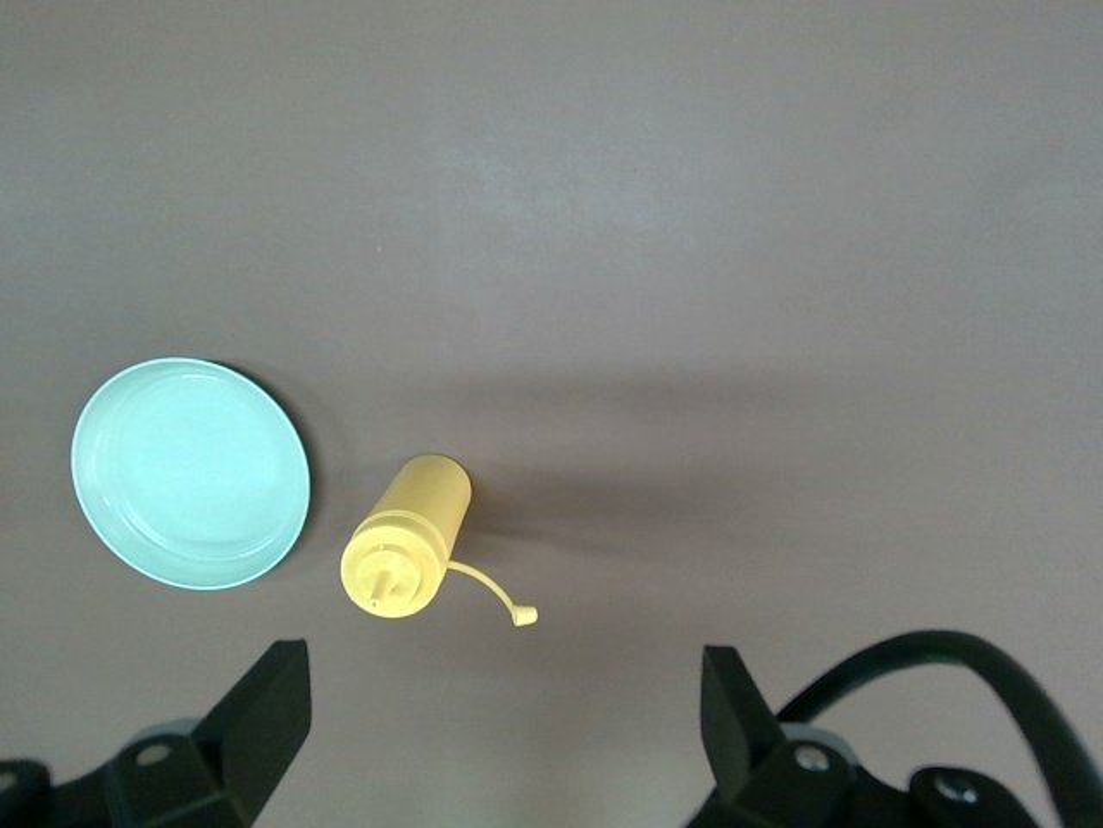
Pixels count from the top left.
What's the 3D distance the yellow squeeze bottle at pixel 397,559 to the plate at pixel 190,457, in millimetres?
Around 275 millimetres
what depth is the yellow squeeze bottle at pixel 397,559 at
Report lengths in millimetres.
Around 400 millimetres
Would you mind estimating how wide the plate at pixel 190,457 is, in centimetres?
Around 20.0 centimetres
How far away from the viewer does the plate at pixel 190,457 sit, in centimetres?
Around 56.3 centimetres
